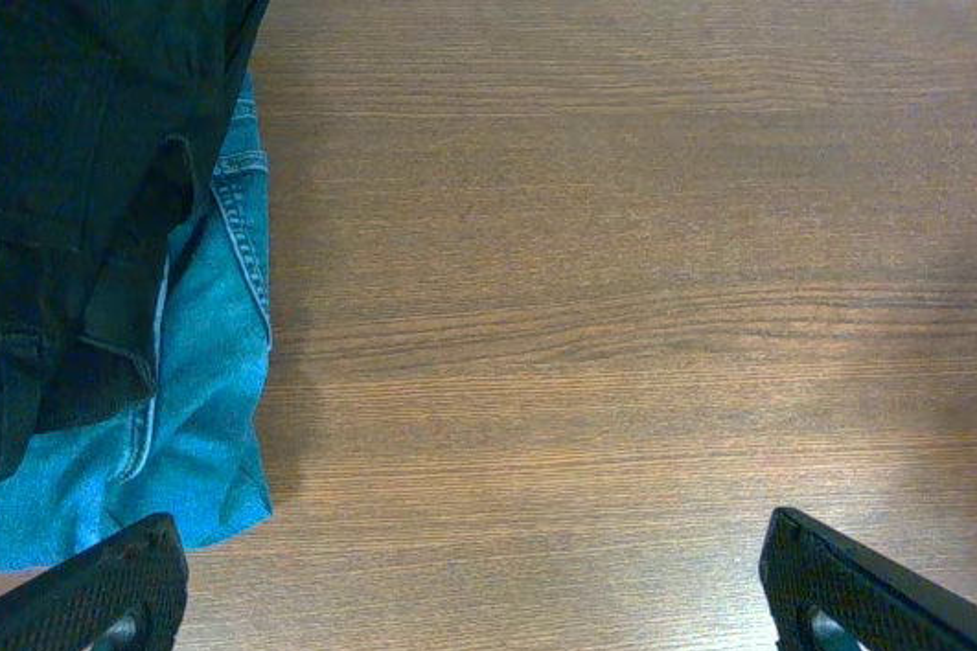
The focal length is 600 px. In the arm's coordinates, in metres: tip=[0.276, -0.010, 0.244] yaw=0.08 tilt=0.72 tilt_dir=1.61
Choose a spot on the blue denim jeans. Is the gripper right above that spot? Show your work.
Blue denim jeans: pixel (212, 423)
Spot straight below the gripper: (458, 506)
Gap right in the picture ≈ -0.125 m
Gap up in the picture ≈ 0.040 m
Picture right, in the arm's axes = (cos(yaw), sin(yaw)) = (cos(0.08), sin(0.08)) = (0.997, 0.080)
Picture up, in the arm's axes = (-sin(yaw), cos(yaw)) = (-0.080, 0.997)
Move = gap right × picture right + gap up × picture up = -0.125 × (0.997, 0.080) + 0.040 × (-0.080, 0.997) = (-0.128, 0.030) m
New position = tip + move = (0.276, -0.010) + (-0.128, 0.030) = (0.148, 0.020) m
Length of the move = √((-0.128)² + 0.030²) = 0.131 m
Lined up (within 0.02 m)? 0.131 ≥ 0.02, so no
